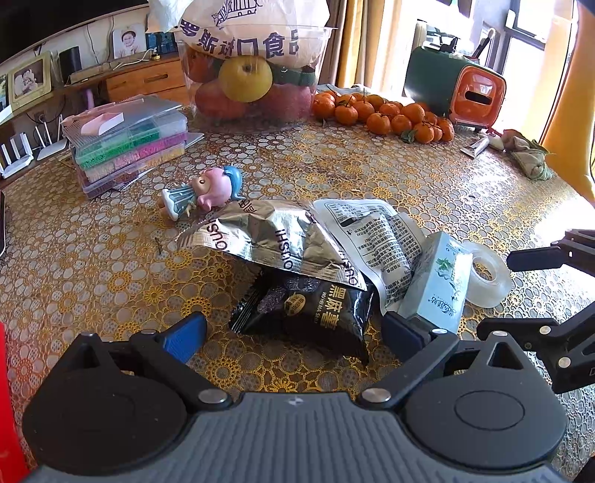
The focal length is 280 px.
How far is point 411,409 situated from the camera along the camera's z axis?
5.3 cm

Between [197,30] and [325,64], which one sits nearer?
[197,30]

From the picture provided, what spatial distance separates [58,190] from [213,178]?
0.231m

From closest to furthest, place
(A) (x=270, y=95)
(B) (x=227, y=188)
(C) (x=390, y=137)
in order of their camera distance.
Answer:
(B) (x=227, y=188) → (A) (x=270, y=95) → (C) (x=390, y=137)

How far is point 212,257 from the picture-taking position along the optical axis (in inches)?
7.53

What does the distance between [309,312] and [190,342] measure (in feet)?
0.188

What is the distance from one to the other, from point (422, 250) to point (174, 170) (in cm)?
25.0

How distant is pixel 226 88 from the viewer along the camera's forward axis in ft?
0.969

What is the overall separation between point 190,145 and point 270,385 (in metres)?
0.290

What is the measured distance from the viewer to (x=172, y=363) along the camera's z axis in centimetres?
7.3

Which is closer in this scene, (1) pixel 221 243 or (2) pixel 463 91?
(1) pixel 221 243

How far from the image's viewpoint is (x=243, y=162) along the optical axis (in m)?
0.285

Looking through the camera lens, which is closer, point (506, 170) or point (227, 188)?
point (227, 188)

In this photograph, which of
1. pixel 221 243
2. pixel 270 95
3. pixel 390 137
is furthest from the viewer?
pixel 390 137

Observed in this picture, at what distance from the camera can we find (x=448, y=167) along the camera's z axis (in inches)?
12.62

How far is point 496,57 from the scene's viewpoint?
5.103 feet

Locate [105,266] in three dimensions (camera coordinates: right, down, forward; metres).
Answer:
(-0.145, 0.016, 0.177)

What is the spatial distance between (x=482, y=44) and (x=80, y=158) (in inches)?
30.01

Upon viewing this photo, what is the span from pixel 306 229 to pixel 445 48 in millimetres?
569

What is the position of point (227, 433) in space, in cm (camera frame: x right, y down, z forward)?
(-1.4, 3.9, 4.8)

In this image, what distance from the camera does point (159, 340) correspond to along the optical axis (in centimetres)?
8.7

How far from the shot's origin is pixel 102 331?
14.1cm

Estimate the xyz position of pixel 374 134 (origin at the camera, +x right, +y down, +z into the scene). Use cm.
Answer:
(11.5, -16.2, 36.6)
